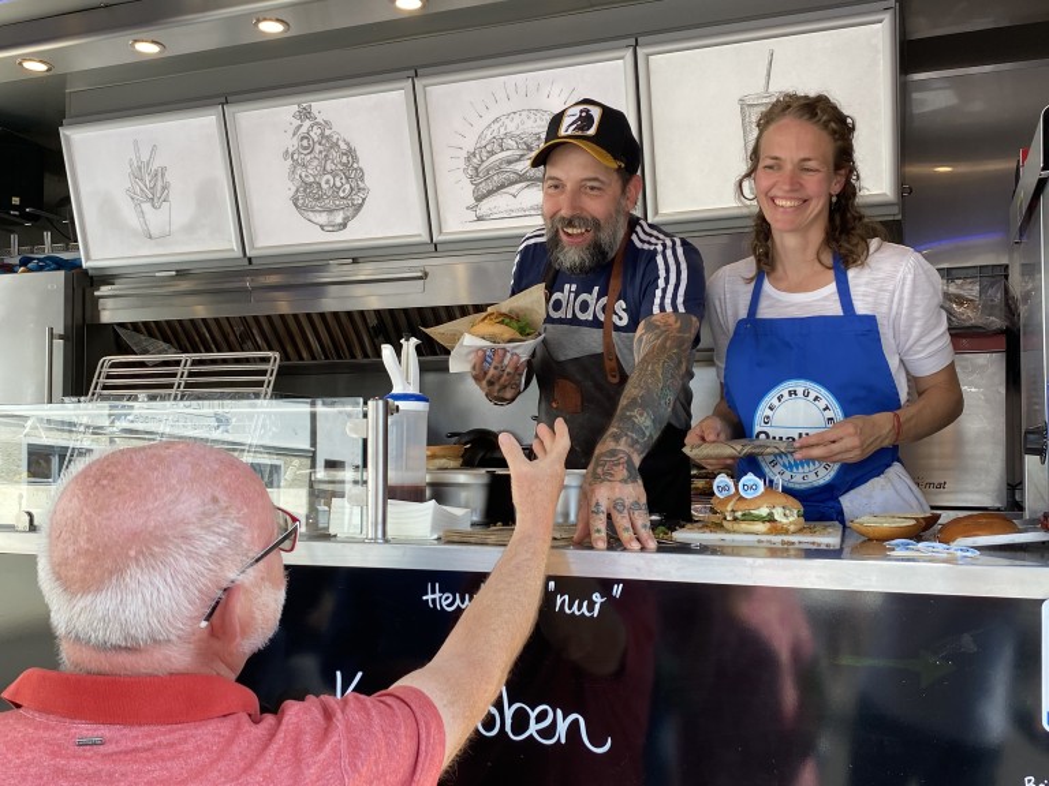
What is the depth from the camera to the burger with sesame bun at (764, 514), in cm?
192.9
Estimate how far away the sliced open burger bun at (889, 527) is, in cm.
186.7
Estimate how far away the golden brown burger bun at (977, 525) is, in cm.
179.4
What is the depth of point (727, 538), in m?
1.860
